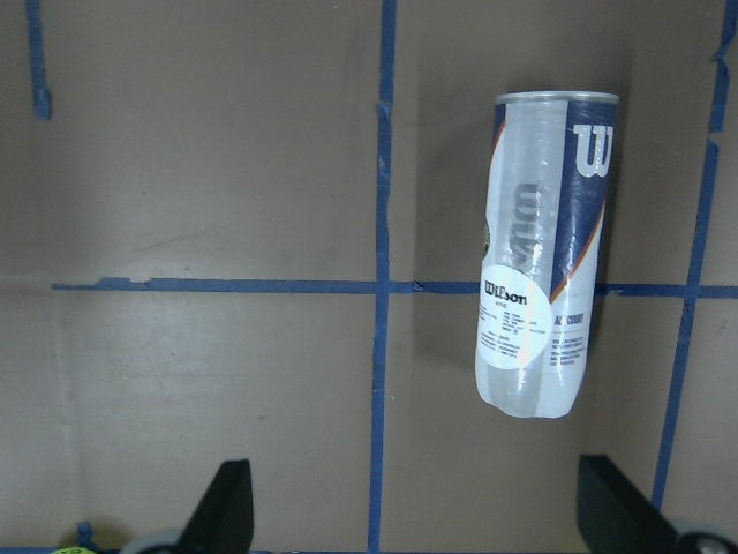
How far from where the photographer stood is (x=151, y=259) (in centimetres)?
39.9

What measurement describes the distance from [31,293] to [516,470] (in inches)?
16.05

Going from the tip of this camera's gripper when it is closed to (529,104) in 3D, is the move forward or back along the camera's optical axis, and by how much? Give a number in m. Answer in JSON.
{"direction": "forward", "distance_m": 0.158}

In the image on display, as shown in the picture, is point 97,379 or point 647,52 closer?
point 647,52

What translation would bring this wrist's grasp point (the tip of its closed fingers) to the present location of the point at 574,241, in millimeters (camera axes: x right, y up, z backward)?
(112, 79, -169)

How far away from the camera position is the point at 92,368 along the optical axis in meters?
0.417

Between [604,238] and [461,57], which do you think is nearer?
[461,57]

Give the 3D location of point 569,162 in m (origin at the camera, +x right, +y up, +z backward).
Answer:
(0.115, 0.066, -0.317)

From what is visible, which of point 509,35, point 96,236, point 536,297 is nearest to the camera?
point 536,297

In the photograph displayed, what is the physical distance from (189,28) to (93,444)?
33.1cm

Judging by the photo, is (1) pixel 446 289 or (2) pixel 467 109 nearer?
(2) pixel 467 109

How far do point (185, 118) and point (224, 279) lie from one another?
0.391 ft

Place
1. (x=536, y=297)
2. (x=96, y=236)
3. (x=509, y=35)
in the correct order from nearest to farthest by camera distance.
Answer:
(x=536, y=297)
(x=509, y=35)
(x=96, y=236)

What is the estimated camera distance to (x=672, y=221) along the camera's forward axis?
1.305ft

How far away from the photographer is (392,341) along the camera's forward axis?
1.364ft

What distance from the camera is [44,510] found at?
1.460ft

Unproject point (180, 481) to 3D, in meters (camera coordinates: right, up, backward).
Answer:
(-0.162, -0.172, -0.440)

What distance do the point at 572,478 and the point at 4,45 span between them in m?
0.540

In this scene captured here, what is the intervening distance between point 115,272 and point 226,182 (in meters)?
0.110

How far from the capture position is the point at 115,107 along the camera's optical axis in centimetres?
37.5

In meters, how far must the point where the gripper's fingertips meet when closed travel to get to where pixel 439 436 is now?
0.288

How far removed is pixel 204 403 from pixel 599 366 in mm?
315

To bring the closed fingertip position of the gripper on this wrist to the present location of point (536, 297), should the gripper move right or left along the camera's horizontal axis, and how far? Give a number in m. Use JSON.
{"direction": "right", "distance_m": 0.090}

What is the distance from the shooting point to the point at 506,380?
0.355m

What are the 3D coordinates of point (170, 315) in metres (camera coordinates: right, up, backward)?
(-0.158, -0.032, -0.409)

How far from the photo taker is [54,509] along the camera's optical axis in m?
0.445

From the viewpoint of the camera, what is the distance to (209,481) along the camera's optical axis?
0.441m
